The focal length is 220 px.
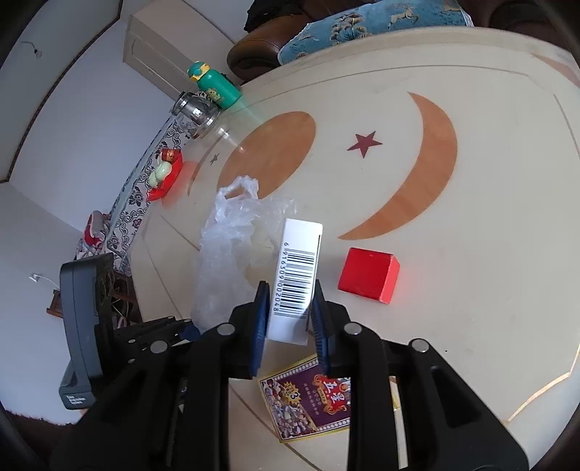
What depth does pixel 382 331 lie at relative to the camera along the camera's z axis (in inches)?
5.20

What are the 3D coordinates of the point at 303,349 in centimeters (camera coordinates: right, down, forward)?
(1.0, 9.3, 16.1)

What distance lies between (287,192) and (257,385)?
20.6 cm

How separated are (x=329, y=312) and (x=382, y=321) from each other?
6.8cm

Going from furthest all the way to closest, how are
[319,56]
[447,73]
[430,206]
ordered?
[319,56], [447,73], [430,206]

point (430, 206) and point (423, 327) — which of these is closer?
point (423, 327)

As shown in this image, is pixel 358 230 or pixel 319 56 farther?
pixel 319 56

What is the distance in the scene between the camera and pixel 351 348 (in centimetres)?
7.1

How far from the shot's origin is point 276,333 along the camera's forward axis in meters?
0.104

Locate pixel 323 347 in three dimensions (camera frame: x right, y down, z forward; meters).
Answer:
(0.012, 0.042, 0.073)

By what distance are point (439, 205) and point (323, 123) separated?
0.644 feet

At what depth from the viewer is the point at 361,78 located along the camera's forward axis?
0.887 ft

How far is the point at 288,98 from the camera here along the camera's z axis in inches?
14.95

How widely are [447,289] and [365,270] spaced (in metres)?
0.060

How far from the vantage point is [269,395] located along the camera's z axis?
5.30 inches

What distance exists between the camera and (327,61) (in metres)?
0.372

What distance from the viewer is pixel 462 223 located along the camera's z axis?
0.125 metres
